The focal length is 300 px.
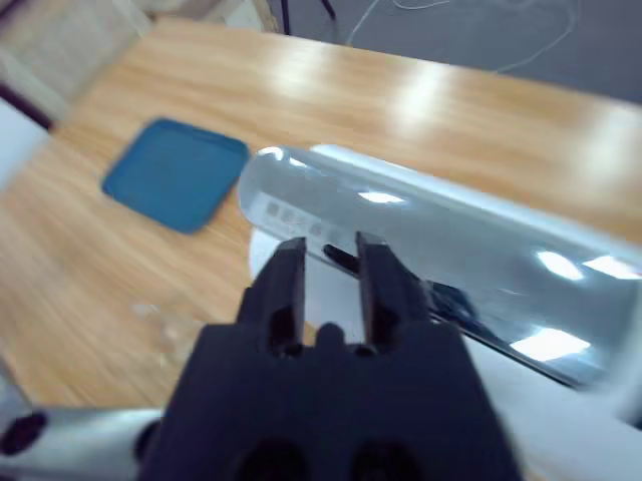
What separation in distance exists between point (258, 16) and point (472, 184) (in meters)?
1.249

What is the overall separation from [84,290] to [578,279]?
1.807 feet

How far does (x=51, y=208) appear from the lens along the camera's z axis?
51.4cm

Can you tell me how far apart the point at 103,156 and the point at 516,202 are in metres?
0.667

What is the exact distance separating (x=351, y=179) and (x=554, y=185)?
326 mm

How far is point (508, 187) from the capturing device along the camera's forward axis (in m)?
0.355

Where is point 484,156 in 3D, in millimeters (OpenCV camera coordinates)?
(196, -124, 377)

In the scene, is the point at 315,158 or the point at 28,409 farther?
the point at 28,409

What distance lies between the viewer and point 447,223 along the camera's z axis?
123 mm

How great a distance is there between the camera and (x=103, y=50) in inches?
31.54

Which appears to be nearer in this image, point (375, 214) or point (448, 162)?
point (375, 214)

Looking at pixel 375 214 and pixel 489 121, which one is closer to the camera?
pixel 375 214

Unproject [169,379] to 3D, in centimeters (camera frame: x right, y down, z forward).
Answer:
(-19.0, 14.9, 35.3)

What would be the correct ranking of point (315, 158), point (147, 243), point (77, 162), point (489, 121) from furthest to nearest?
point (77, 162) > point (147, 243) > point (489, 121) > point (315, 158)

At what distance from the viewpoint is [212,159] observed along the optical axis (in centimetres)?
47.2

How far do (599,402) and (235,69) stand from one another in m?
0.660

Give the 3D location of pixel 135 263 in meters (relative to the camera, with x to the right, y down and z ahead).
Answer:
(-0.279, 0.012, 0.429)

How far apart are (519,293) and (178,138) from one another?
1.839 ft

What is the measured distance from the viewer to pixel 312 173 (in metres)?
0.142

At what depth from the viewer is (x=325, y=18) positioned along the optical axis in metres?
1.792

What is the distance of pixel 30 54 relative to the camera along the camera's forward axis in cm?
68.1

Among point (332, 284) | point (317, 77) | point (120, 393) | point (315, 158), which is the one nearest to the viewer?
point (332, 284)

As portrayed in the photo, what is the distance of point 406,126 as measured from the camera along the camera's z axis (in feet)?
1.377
